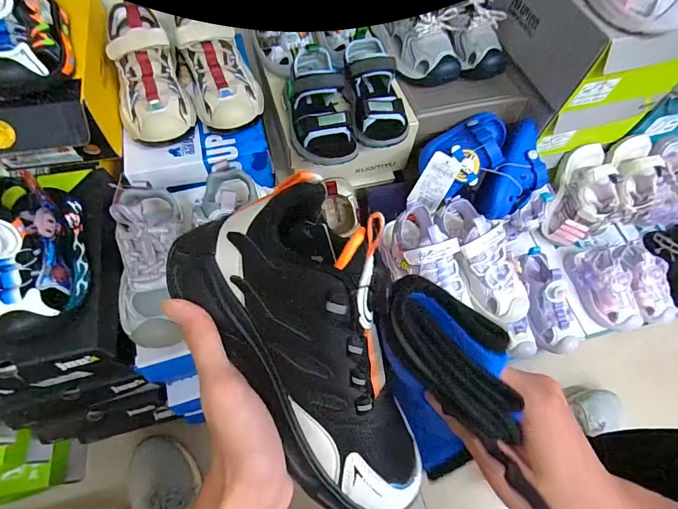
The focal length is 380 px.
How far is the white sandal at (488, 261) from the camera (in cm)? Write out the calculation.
Edge pixels: (457, 197), (513, 322)
True span ≈ 18.8 cm
Span in pixels = √((513 - 457)² + (322 - 197)²) = 137 px
Depth = focal length × true span / span in pixels = 380 × 18.8 / 137 = 52.1 cm
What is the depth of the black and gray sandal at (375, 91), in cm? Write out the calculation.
Edge pixels: (363, 38), (386, 146)
True span ≈ 16.1 cm
Span in pixels = √((386 - 363)² + (146 - 38)²) = 110 px
Depth = focal length × true span / span in pixels = 380 × 16.1 / 110 = 55.6 cm
